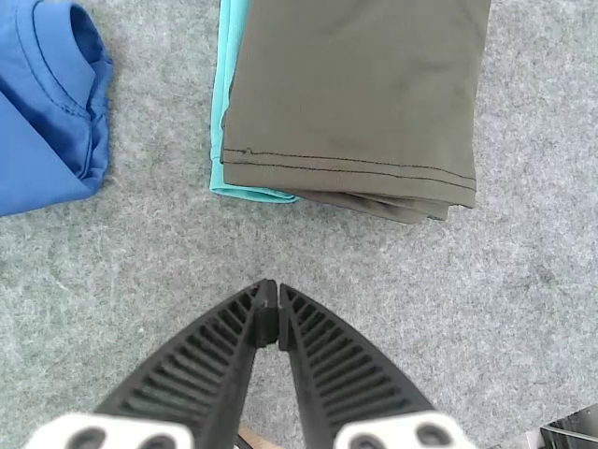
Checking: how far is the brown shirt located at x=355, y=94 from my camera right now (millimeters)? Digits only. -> 240
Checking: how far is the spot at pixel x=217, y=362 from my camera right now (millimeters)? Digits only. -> 94
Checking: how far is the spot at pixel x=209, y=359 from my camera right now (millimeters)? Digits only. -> 94
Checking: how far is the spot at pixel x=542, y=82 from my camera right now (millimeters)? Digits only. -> 327
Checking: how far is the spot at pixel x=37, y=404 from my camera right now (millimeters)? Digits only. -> 227
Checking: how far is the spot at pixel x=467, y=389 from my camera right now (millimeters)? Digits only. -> 290
